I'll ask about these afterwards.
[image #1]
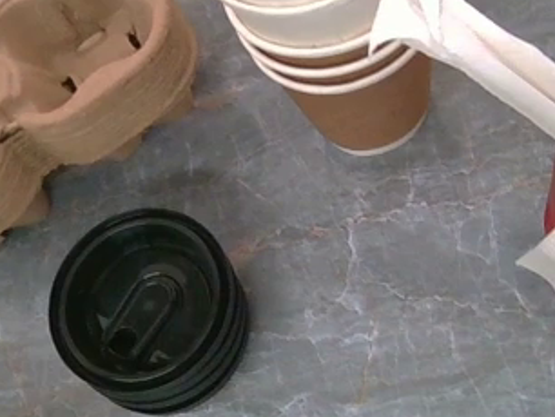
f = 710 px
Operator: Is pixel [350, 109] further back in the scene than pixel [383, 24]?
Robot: Yep
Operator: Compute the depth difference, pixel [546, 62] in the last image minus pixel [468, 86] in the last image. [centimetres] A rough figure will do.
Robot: -17 cm
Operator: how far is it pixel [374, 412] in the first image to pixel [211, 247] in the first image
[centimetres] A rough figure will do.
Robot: 11 cm
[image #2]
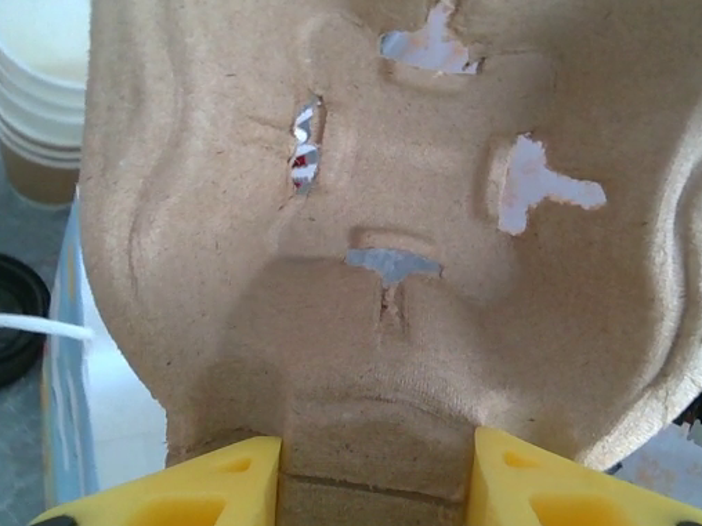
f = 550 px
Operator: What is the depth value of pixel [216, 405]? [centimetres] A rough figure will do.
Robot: 10 cm
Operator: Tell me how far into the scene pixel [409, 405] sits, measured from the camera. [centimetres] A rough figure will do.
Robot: 9 cm
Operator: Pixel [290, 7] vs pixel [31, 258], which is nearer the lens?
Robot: Pixel [290, 7]
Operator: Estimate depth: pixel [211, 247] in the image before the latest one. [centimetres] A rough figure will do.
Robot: 33 cm
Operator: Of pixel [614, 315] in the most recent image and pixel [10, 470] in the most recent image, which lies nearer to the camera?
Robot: Pixel [614, 315] in the most recent image
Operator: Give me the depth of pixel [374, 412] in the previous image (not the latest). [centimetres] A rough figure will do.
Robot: 34 cm
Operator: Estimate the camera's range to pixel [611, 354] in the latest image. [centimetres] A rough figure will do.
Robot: 9 cm
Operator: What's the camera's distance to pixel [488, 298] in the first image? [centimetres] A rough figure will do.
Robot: 34 cm
